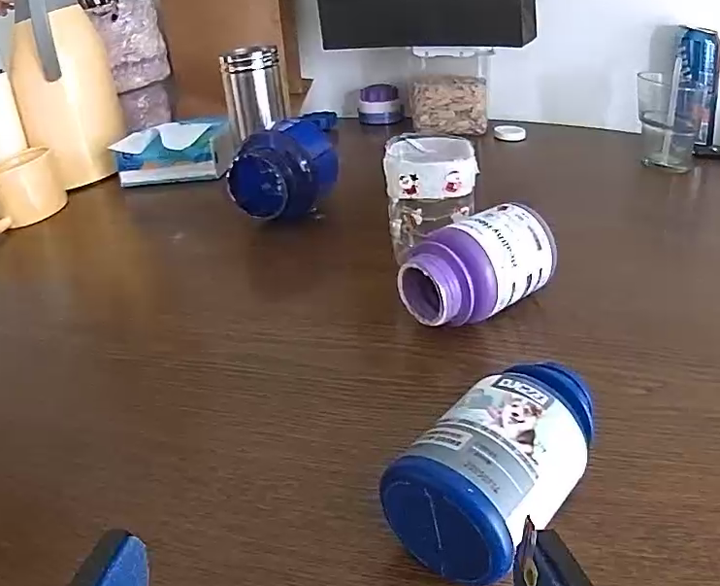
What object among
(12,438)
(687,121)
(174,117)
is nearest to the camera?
(12,438)

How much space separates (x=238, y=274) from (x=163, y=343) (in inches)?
3.71

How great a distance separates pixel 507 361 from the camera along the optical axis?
1.131 feet

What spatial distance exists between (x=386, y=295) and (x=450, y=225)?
0.078 meters

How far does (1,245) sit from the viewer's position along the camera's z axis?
1.944ft

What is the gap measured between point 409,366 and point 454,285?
0.179 ft

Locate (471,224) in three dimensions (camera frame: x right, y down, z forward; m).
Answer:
(0.068, -0.043, 0.363)

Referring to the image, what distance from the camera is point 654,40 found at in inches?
26.67

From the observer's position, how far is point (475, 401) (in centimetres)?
23.0

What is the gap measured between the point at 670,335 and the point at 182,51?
2.522ft

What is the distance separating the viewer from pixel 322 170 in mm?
520

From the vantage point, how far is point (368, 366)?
35.1 centimetres

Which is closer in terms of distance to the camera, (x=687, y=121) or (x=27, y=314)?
(x=27, y=314)

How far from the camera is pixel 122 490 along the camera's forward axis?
27.8cm

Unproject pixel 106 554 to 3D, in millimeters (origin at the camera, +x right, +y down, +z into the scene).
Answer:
(-45, 45, 91)

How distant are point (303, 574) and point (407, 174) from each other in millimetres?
261

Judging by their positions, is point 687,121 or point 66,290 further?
point 687,121

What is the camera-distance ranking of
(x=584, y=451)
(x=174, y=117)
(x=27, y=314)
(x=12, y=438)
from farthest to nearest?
1. (x=174, y=117)
2. (x=27, y=314)
3. (x=12, y=438)
4. (x=584, y=451)

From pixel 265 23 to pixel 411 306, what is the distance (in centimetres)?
56.7

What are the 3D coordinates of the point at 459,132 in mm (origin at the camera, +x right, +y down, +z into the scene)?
(126, -205, 736)

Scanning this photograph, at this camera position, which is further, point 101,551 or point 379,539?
point 379,539

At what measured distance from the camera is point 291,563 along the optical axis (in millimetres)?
237

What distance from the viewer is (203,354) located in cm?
37.6
